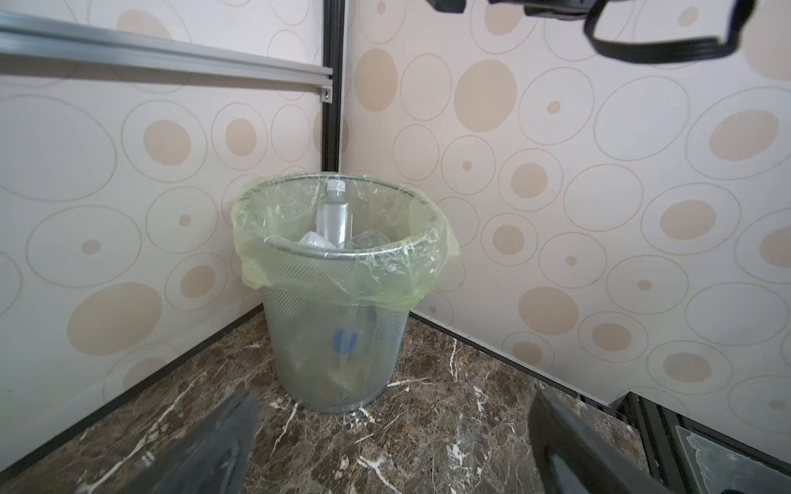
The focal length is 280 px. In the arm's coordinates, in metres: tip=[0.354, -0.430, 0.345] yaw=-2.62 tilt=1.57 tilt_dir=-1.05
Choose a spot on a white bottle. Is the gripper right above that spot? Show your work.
White bottle: pixel (333, 227)
Going straight down, the gripper lands: below the image
Offset right in the image ≈ -0.077 m
Offset up in the image ≈ 0.350 m
Image right, in the arm's axes = (cos(yaw), sin(yaw)) = (cos(-2.62), sin(-2.62)) = (-0.867, -0.498)
Image up, in the arm's axes = (-sin(yaw), cos(yaw)) = (0.498, -0.867)
Move = offset right · image right + offset up · image up = -0.077 · (-0.867, -0.498) + 0.350 · (0.498, -0.867) = (0.241, -0.265) m
New position = tip + move = (0.354, -0.430) + (0.241, -0.265) = (0.595, -0.695) m
Distance to move = √(0.241² + (-0.265)²) = 0.358 m
Lined up (within 0.02 m)? 0.358 ≥ 0.02, so no
